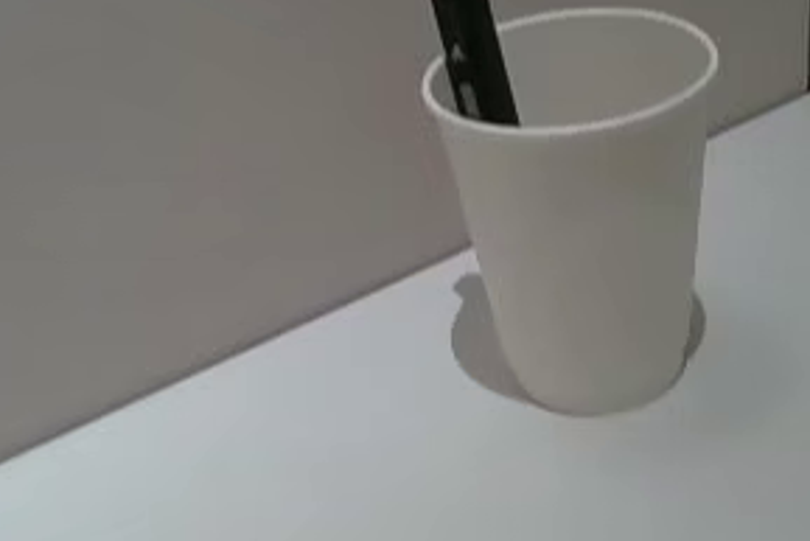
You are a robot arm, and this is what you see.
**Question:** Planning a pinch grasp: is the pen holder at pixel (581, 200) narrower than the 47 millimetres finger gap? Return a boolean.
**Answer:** False

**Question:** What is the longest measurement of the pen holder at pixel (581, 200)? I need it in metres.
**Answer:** Around 0.134 metres, longest side.

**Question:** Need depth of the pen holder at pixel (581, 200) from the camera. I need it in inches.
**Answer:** Estimated at 12.3 inches.

